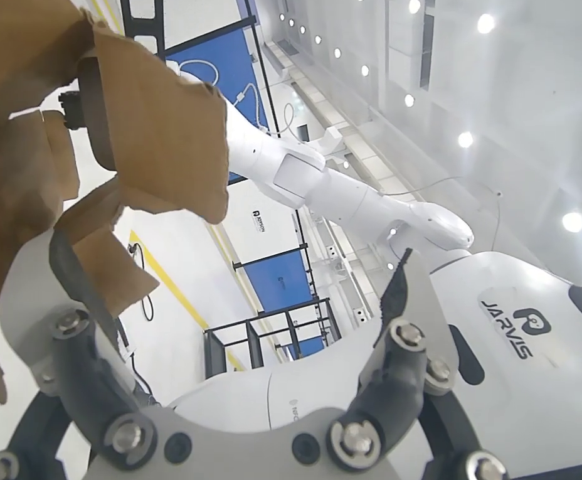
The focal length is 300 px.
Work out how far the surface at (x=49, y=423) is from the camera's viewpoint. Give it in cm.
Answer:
6.2 centimeters
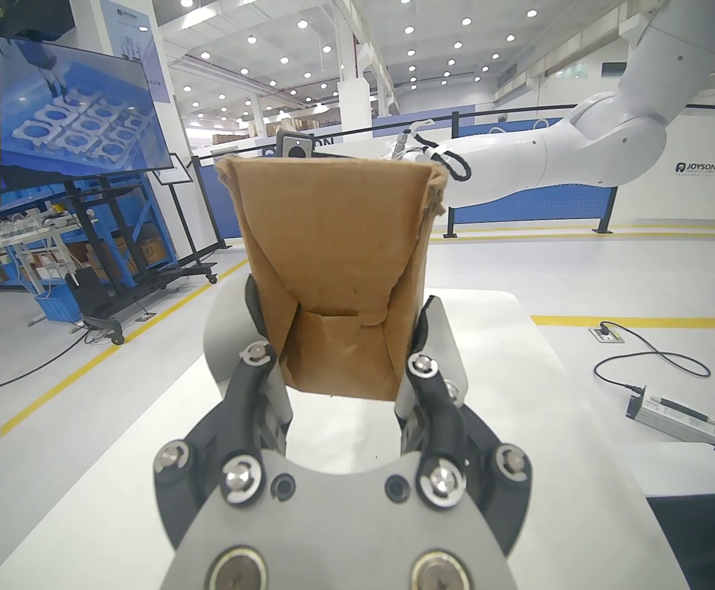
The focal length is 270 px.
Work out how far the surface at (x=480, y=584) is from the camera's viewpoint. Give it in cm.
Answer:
4.2 centimeters
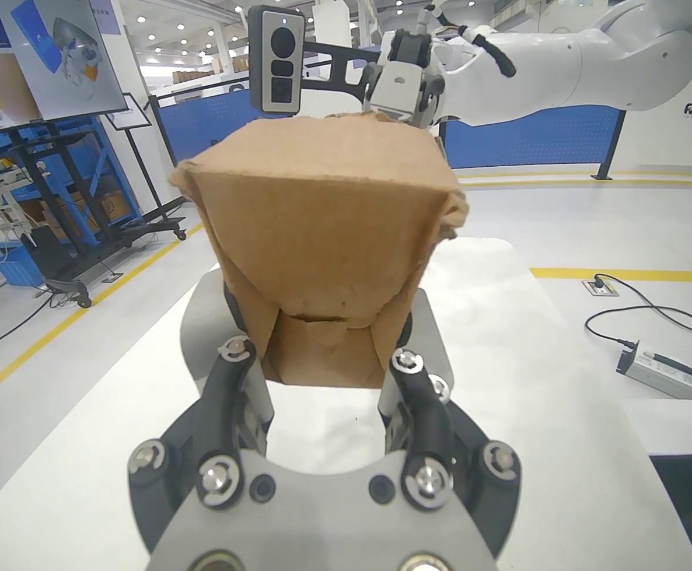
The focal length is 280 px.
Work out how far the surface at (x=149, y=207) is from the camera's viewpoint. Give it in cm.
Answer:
277.0 centimeters
